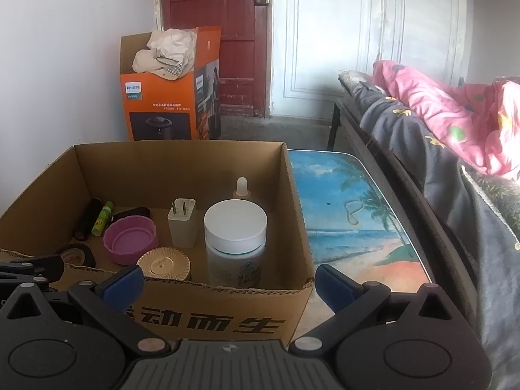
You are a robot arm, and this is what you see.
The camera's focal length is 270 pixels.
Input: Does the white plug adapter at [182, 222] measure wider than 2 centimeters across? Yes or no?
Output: Yes
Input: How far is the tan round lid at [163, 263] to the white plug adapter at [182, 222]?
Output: That's roughly 6.3 centimeters.
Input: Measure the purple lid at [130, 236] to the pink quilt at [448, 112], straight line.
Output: They're about 80.4 centimeters apart.
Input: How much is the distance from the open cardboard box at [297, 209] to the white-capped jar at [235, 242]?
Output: My estimate is 5.8 centimeters.
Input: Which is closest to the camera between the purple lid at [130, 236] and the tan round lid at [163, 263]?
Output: Going with the tan round lid.
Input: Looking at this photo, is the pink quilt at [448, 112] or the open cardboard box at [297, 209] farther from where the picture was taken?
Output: Looks like the pink quilt.
